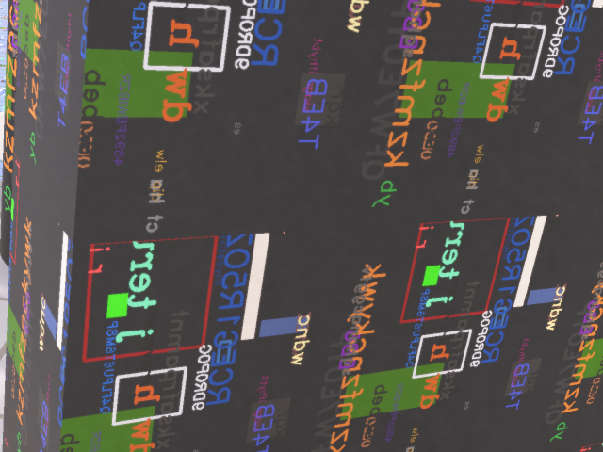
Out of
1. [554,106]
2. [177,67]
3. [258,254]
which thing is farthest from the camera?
[554,106]

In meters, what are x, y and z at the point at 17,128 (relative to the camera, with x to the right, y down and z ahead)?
(-0.067, -0.023, 0.224)

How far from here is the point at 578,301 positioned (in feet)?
0.867

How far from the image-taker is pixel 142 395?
0.684 ft

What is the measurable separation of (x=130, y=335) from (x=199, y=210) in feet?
0.100

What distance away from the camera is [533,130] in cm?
23.0

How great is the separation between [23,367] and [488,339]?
11.9cm

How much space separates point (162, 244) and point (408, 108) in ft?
0.203

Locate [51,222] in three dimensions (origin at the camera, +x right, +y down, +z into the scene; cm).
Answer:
(-5.3, -0.1, 20.0)

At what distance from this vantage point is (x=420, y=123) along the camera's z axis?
8.41 inches

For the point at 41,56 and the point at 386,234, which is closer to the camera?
the point at 41,56

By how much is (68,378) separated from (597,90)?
0.142 m

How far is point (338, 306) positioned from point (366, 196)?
1.10 inches

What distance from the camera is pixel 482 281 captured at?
0.243m

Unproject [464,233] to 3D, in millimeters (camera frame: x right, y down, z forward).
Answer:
(40, 2, 234)

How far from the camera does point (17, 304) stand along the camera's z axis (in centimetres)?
23.4

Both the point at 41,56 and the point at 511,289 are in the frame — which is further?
the point at 511,289

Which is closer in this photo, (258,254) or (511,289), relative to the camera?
(258,254)

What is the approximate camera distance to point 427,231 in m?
0.228

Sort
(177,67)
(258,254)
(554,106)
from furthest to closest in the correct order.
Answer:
(554,106)
(258,254)
(177,67)

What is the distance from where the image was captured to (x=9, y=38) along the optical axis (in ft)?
1.241

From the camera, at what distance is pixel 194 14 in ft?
0.586

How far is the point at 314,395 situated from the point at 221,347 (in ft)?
0.103
